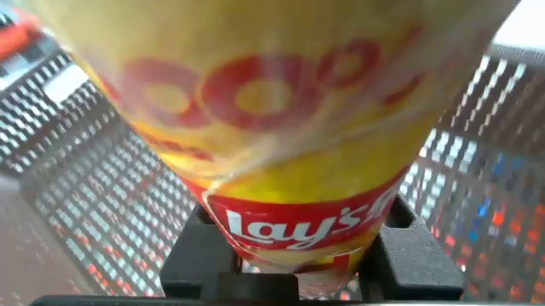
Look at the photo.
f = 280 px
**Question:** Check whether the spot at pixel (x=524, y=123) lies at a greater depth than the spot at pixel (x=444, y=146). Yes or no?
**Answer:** No

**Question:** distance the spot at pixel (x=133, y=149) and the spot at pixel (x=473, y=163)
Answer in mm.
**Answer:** 331

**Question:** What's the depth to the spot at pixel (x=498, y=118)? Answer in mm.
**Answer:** 207

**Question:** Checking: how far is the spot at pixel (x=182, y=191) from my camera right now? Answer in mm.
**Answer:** 274

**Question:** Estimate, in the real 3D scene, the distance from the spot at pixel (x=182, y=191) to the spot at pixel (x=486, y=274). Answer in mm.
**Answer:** 253

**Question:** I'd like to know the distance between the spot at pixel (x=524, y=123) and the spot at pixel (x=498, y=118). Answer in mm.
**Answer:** 15

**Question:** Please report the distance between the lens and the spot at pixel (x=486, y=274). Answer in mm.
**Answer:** 189

